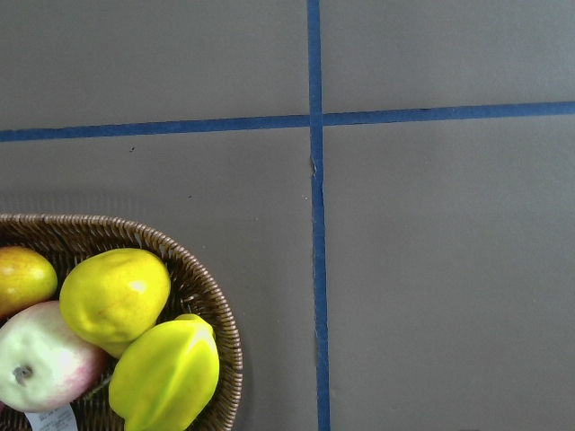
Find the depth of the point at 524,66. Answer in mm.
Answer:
331 millimetres.
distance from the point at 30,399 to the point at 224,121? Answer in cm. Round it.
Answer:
Somewhere around 25 centimetres.
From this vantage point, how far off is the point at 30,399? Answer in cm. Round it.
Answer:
Looks like 29 centimetres.
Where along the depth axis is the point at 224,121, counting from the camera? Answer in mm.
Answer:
352 millimetres.
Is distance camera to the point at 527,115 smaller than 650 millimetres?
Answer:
Yep
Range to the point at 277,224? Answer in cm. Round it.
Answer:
Looks like 35 centimetres.
